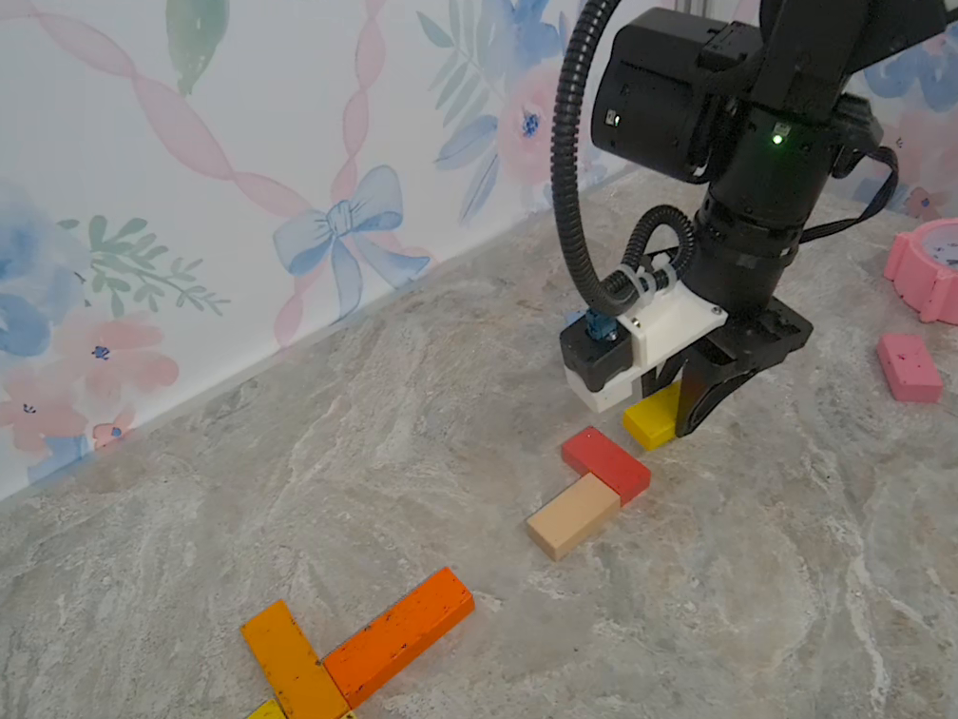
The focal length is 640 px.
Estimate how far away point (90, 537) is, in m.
0.465
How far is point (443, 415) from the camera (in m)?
0.520
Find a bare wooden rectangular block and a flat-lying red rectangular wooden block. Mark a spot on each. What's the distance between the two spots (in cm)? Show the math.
Bare wooden rectangular block: pixel (584, 508), depth ≈ 42.1 cm
Flat-lying red rectangular wooden block: pixel (438, 603), depth ≈ 38.2 cm
Gap in the image plane ≈ 10.4 cm
Depth gap = 42.1 - 38.2 = 3.9 cm
Distance = sqrt(gap in the image plane^2 + depth gap^2) = sqrt(10.4^2 + 3.9^2) = 11.1 cm
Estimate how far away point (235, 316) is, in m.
0.593
